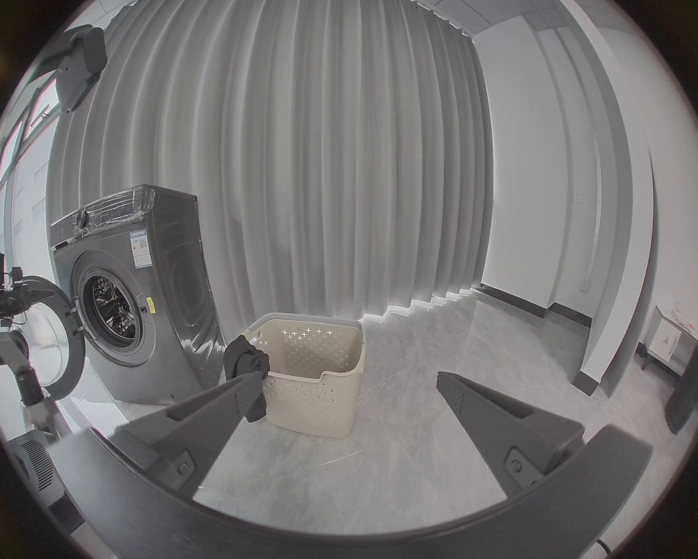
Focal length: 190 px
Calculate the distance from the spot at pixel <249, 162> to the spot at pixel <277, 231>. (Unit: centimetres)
37.0 centimetres

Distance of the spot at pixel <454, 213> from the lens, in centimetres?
128.2 centimetres

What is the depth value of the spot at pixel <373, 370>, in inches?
33.2 inches

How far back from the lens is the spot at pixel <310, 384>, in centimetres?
43.1 centimetres

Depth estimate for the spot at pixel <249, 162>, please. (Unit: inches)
29.2 inches

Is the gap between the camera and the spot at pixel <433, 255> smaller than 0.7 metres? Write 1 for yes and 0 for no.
0

